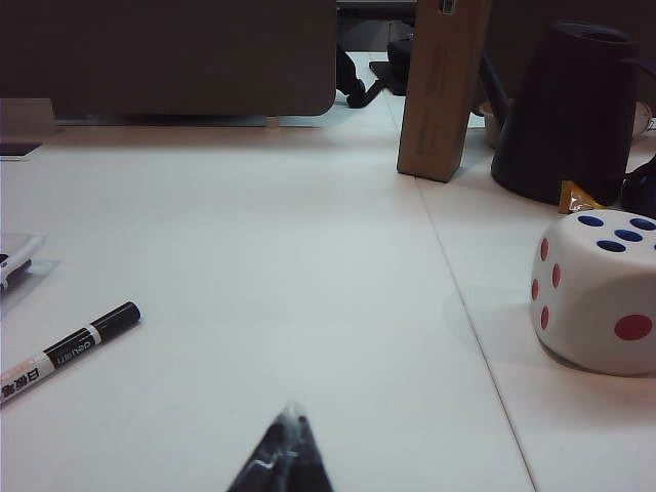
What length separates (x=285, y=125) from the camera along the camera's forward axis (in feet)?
2.541

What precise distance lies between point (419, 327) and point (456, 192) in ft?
0.856

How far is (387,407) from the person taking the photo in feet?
0.926

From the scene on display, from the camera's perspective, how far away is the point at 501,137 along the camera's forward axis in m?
0.582

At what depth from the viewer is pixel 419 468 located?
0.809ft

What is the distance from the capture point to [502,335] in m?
0.340

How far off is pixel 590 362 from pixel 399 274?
0.519 feet

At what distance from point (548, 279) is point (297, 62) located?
525mm

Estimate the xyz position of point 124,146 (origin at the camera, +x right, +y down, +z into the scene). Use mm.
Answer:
(-301, -142, 673)

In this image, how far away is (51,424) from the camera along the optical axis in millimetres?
267

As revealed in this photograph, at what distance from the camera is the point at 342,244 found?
1.475ft

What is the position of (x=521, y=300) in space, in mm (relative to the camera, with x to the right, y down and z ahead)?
(151, 45, 377)

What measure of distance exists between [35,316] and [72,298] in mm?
28

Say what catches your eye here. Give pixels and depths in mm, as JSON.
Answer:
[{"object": "black jug", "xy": [569, 113], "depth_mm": 490}, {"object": "brown cardboard box", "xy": [443, 87], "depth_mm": 532}, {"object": "large die", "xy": [600, 292], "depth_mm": 277}]

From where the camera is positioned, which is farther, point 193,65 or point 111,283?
point 193,65

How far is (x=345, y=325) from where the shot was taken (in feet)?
1.137

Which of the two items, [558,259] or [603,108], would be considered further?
[603,108]
